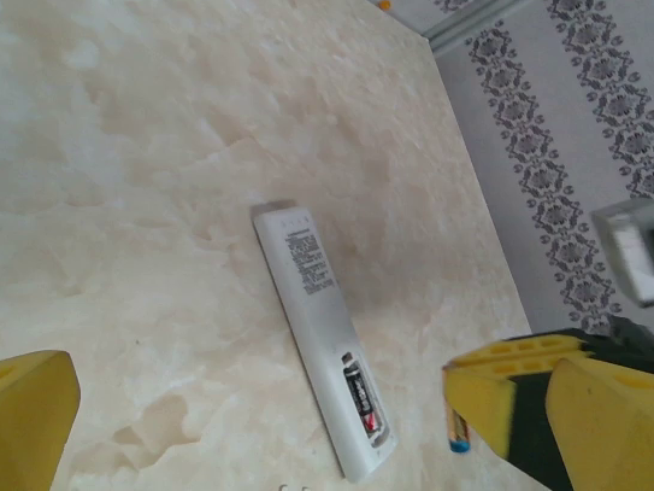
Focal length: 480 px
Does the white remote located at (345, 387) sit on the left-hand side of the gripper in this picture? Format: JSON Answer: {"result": false}
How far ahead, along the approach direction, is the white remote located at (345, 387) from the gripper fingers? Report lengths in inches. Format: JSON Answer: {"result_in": 6.0}
